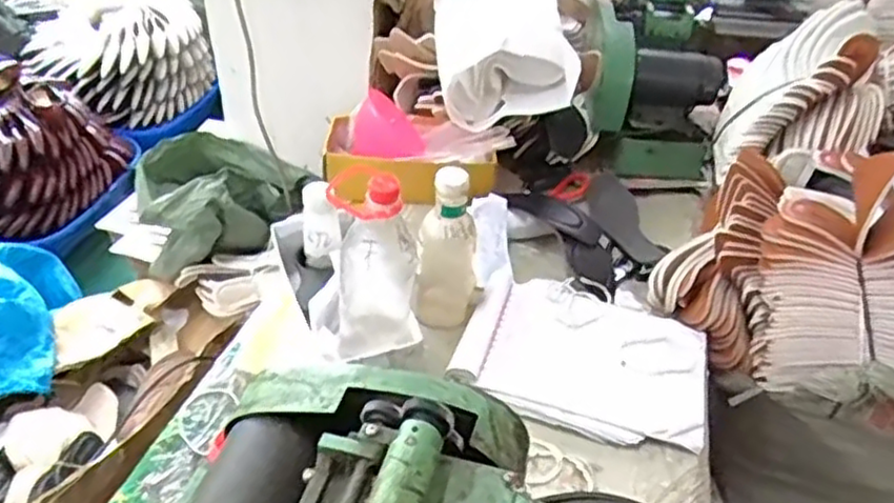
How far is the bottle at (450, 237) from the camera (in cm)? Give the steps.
Edge pixels: (446, 166), (446, 329)
Real size: about 21.0 cm
Apparent size = 329 - 166 = 163 px
Focal length: about 730 px
Distance from the camera = focal length * real size / apparent size = 730 * 21.0 / 163 = 94.0 cm
